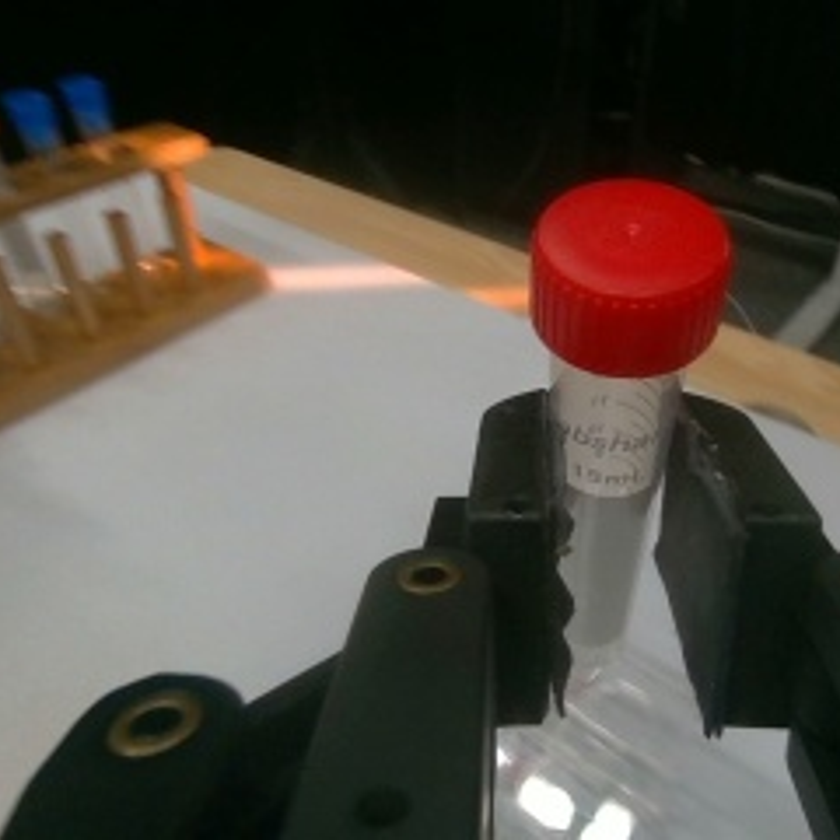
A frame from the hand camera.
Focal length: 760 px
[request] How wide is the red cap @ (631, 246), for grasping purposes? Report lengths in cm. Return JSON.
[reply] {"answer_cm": 1.6}
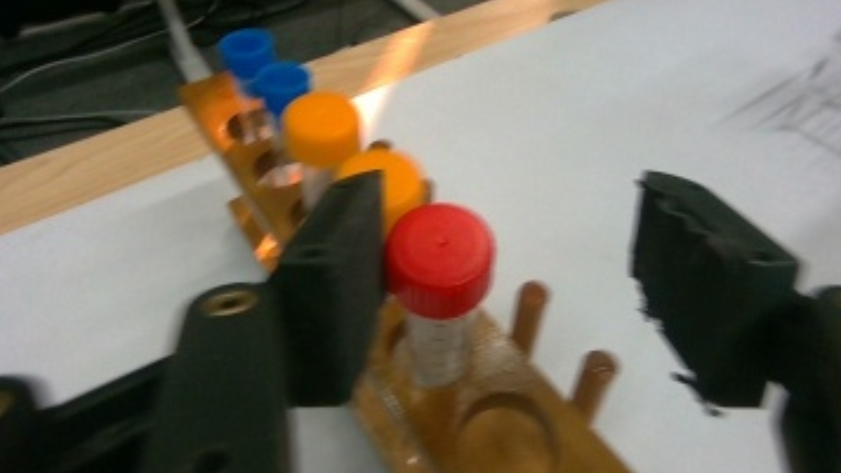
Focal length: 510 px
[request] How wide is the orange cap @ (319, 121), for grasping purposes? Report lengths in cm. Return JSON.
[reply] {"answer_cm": 2.0}
